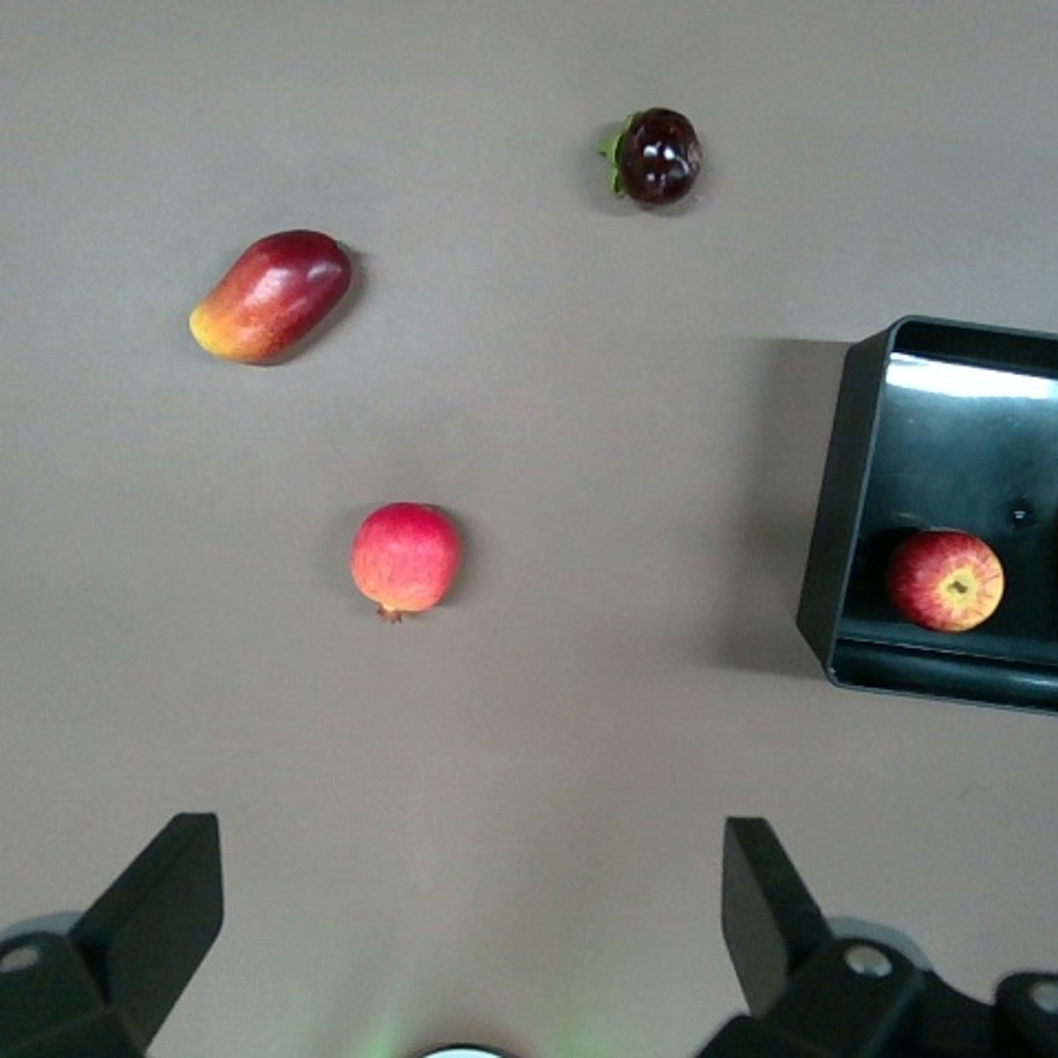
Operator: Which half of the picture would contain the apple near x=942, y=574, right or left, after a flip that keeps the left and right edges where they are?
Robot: Right.
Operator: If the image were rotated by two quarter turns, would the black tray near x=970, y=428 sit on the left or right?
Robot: Left.
